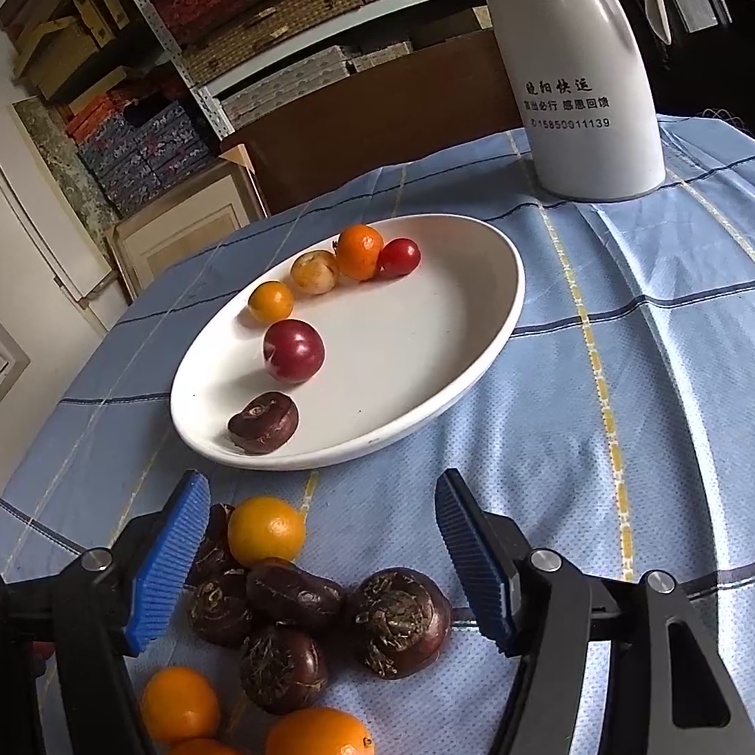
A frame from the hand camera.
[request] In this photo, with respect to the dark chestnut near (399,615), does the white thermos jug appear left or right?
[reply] right
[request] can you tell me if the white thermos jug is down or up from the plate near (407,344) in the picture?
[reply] up
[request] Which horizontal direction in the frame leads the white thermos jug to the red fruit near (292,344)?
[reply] left
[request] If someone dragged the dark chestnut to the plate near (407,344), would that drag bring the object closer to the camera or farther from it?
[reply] farther
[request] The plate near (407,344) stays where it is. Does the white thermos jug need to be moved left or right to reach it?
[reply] left
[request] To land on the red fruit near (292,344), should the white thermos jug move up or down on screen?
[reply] down
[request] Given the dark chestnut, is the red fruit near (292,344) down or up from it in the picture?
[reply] up
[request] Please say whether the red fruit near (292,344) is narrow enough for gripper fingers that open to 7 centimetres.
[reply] yes
